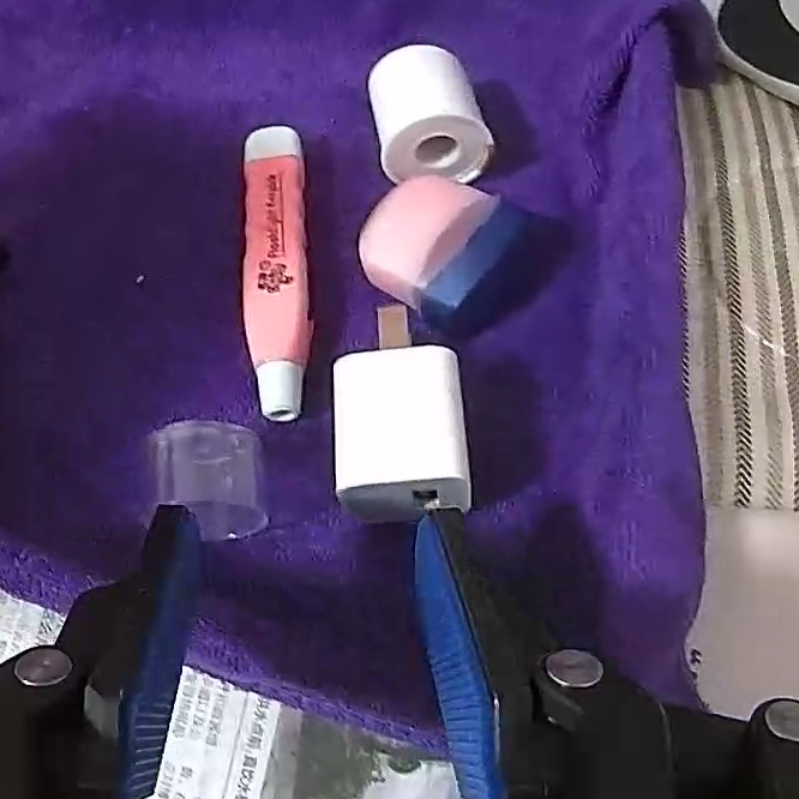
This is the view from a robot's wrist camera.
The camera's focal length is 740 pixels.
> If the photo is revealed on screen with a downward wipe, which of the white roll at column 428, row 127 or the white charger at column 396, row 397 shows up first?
the white roll
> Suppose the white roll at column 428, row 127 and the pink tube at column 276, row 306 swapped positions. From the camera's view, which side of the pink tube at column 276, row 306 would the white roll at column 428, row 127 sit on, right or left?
left
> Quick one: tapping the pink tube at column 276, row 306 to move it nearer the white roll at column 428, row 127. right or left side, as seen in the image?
left
